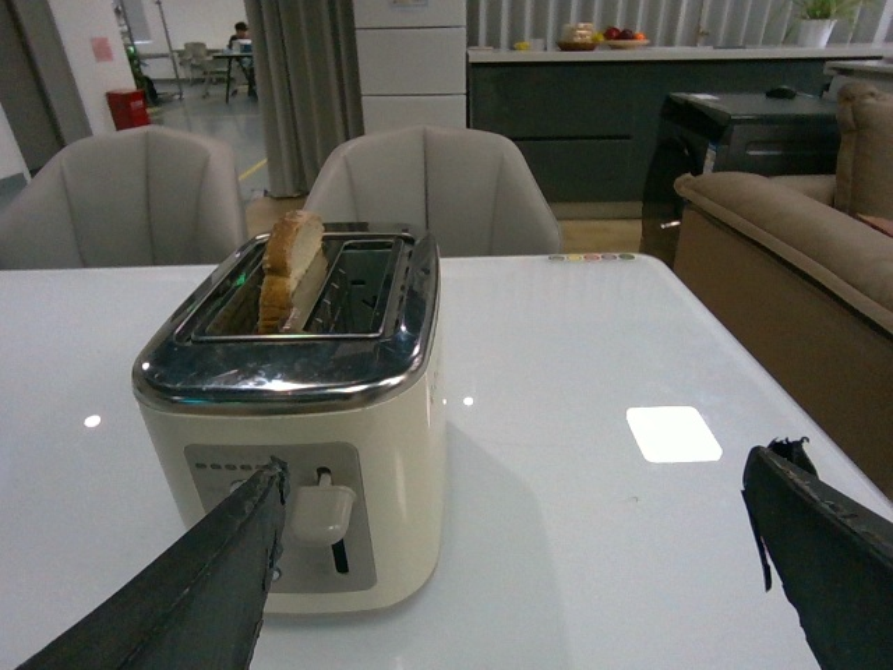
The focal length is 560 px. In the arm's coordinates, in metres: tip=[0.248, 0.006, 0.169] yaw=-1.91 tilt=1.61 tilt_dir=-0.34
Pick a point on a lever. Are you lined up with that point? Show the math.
Lever: pixel (324, 510)
Where the gripper would land if lowered vertically: below the picture
Gap right in the picture ≈ -0.067 m
Gap up in the picture ≈ 0.110 m
Picture right, in the arm's axes = (cos(yaw), sin(yaw)) = (cos(-1.91), sin(-1.91)) = (-0.333, -0.943)
Picture up, in the arm's axes = (-sin(yaw), cos(yaw)) = (0.943, -0.333)
Move = gap right × picture right + gap up × picture up = -0.067 × (-0.333, -0.943) + 0.110 × (0.943, -0.333) = (0.126, 0.027) m
Goal = tip + move = (0.248, 0.006) + (0.126, 0.027) = (0.374, 0.033) m
Distance to move = √(0.126² + 0.027²) = 0.129 m
Lined up (within 0.02 m)? 0.129 ≥ 0.02, so no
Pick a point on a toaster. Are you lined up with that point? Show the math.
Toaster: pixel (300, 420)
Where the gripper would land if lowered vertically: below the picture
Gap right in the picture ≈ -0.077 m
Gap up in the picture ≈ 0.129 m
Picture right, in the arm's axes = (cos(yaw), sin(yaw)) = (cos(-1.91), sin(-1.91)) = (-0.333, -0.943)
Picture up, in the arm's axes = (-sin(yaw), cos(yaw)) = (0.943, -0.333)
Move = gap right × picture right + gap up × picture up = -0.077 × (-0.333, -0.943) + 0.129 × (0.943, -0.333) = (0.147, 0.030) m
Goal = tip + move = (0.248, 0.006) + (0.147, 0.030) = (0.395, 0.036) m
Distance to move = √(0.147² + 0.030²) = 0.150 m
Lined up (within 0.02 m)? 0.150 ≥ 0.02, so no
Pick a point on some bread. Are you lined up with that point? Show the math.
Bread: pixel (289, 267)
Where the gripper would land if lowered vertically: below the picture
Gap right in the picture ≈ -0.103 m
Gap up in the picture ≈ 0.233 m
Picture right, in the arm's axes = (cos(yaw), sin(yaw)) = (cos(-1.91), sin(-1.91)) = (-0.333, -0.943)
Picture up, in the arm's axes = (-sin(yaw), cos(yaw)) = (0.943, -0.333)
Move = gap right × picture right + gap up × picture up = -0.103 × (-0.333, -0.943) + 0.233 × (0.943, -0.333) = (0.254, 0.020) m
Goal = tip + move = (0.248, 0.006) + (0.254, 0.020) = (0.502, 0.026) m
Distance to move = √(0.254² + 0.020²) = 0.255 m
Lined up (within 0.02 m)? 0.255 ≥ 0.02, so no
